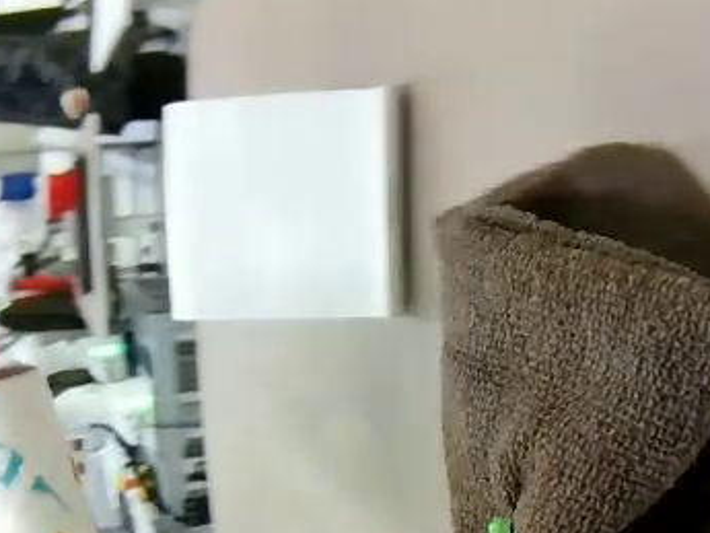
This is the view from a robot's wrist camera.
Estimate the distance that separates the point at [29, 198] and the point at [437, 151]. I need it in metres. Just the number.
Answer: 5.637
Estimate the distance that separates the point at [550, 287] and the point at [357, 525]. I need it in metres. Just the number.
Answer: 0.310
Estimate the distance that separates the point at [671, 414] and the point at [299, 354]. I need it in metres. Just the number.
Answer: 0.374
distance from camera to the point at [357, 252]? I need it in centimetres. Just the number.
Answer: 33.5
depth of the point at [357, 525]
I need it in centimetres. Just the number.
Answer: 41.2
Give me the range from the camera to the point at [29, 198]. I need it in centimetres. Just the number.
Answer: 534.2
